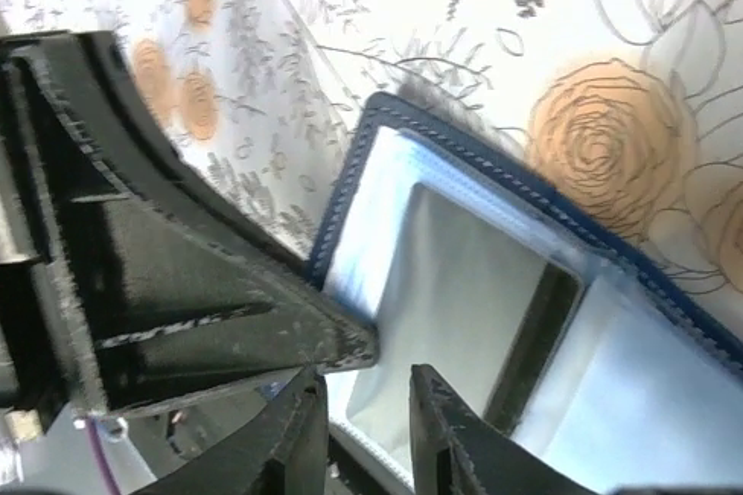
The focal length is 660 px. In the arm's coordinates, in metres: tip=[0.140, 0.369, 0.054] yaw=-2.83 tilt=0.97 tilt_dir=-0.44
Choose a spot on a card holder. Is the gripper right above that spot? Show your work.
Card holder: pixel (506, 294)
Going straight down, the gripper lands at: (473, 341)
Gap right in the picture ≈ 0.010 m
Gap up in the picture ≈ 0.015 m
Picture right, in the arm's axes = (cos(yaw), sin(yaw)) = (cos(-2.83), sin(-2.83)) = (-0.952, -0.307)
Picture up, in the arm's axes = (-sin(yaw), cos(yaw)) = (0.307, -0.952)
Move = gap right × picture right + gap up × picture up = 0.010 × (-0.952, -0.307) + 0.015 × (0.307, -0.952) = (-0.005, -0.017) m
Target = tip + move = (0.140, 0.369) + (-0.005, -0.017) = (0.135, 0.352) m
Length of the move = √((-0.005)² + (-0.017)²) = 0.018 m
Lined up (within 0.02 m)? 0.018 < 0.02, so yes
